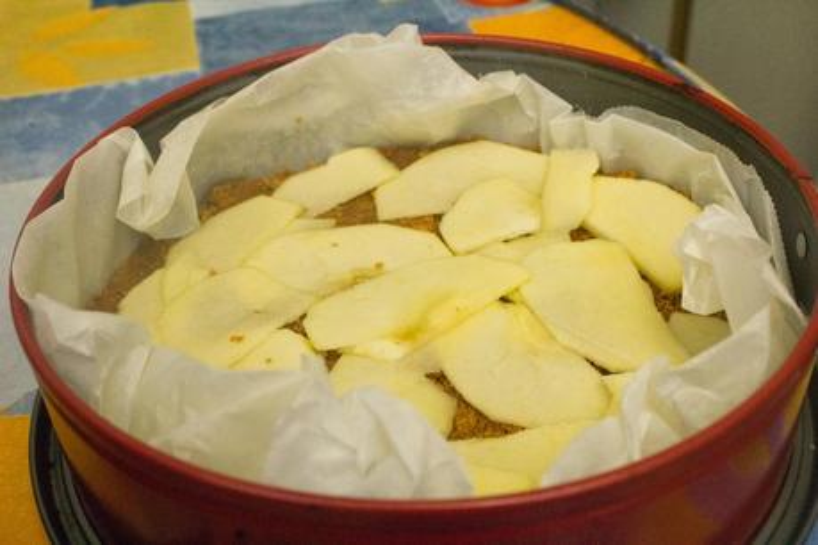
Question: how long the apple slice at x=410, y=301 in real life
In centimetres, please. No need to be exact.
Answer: 7

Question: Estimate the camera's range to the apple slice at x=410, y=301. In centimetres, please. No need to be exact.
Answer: 53

